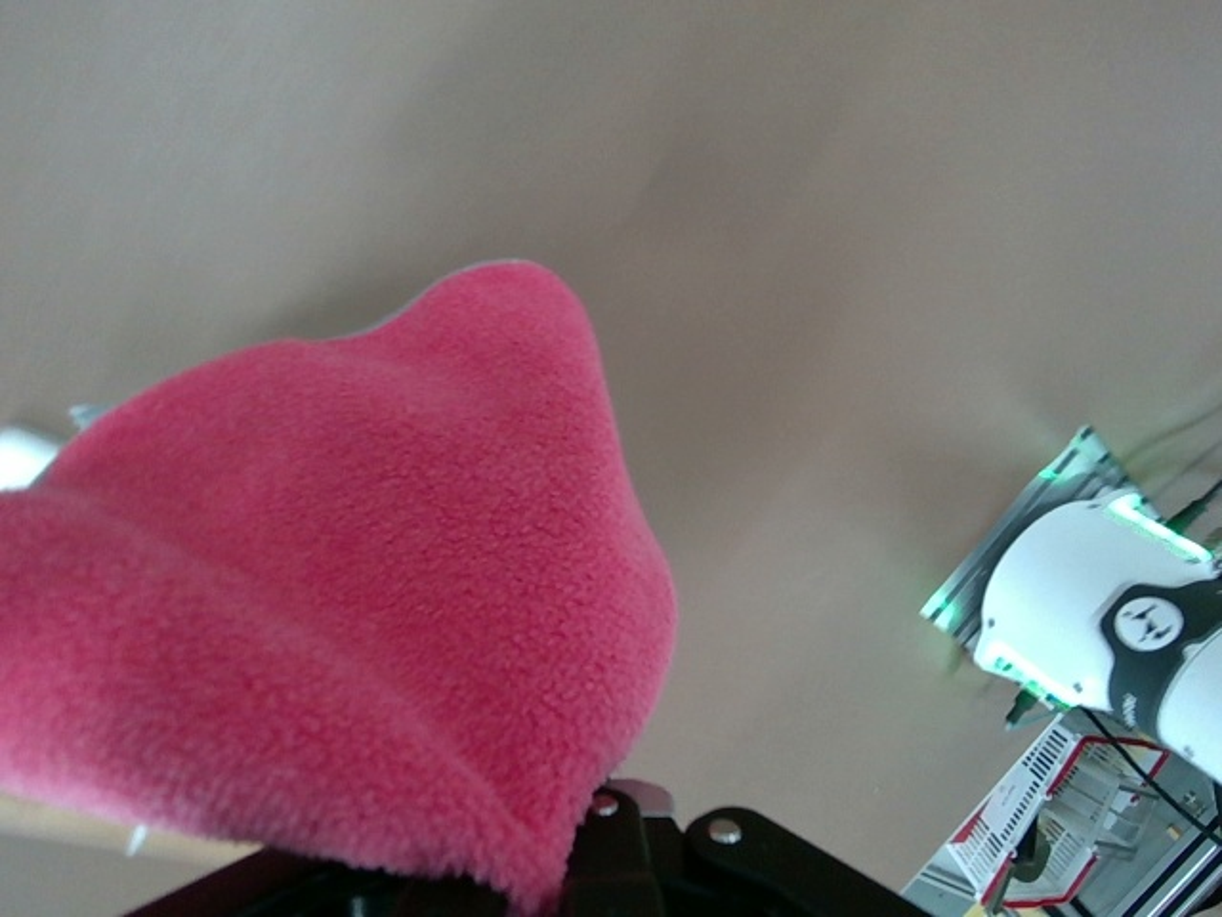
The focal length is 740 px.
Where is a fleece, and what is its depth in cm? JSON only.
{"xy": [344, 650], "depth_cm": 12.1}
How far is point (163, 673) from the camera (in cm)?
9.9
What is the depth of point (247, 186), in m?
0.325
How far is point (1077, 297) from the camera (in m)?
0.513
